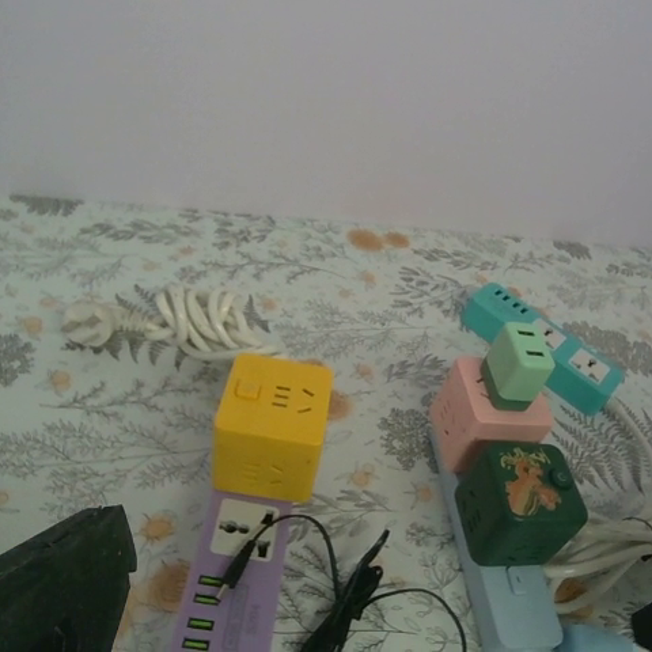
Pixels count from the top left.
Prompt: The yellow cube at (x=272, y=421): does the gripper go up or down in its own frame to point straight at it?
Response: down

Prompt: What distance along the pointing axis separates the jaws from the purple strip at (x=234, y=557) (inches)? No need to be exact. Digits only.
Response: 6

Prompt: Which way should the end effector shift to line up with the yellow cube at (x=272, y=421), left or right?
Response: left

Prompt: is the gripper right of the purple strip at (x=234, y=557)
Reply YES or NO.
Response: YES

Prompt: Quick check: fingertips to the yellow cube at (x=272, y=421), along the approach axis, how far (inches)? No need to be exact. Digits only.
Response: 8

